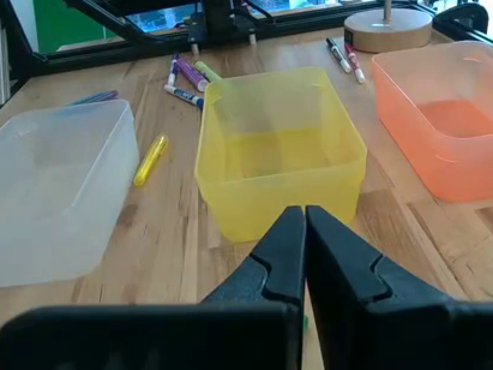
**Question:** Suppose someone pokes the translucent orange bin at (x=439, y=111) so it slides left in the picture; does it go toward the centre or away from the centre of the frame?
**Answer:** toward the centre

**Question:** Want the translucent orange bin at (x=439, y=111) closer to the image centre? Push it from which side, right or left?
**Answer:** right

